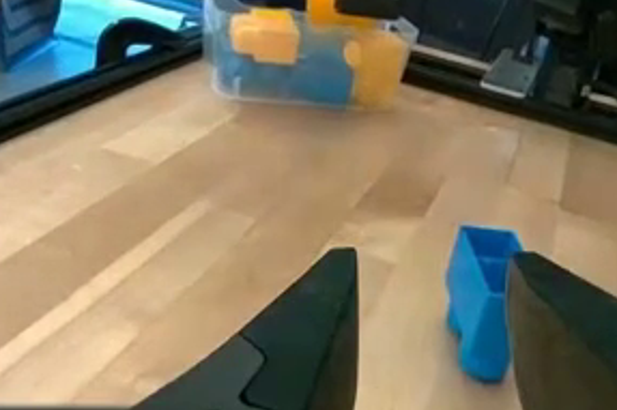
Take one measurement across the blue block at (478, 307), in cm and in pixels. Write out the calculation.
Real span ≈ 8.2 cm
Opposite edges: (471, 379), (488, 225)
Apparent span = √((488 − 471)² + (379 − 225)²) = 155 px
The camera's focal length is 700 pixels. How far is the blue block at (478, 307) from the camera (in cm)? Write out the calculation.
Distance = focal length × real span ÷ apparent span = 700 × 8.2 ÷ 155 = 37.0 cm
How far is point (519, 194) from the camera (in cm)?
57.3
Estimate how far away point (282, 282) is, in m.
0.406
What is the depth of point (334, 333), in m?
0.076
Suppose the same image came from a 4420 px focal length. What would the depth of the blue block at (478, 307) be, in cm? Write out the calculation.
Distance = focal length × real span ÷ apparent span = 4420 × 8.2 ÷ 155 = 233.8 cm
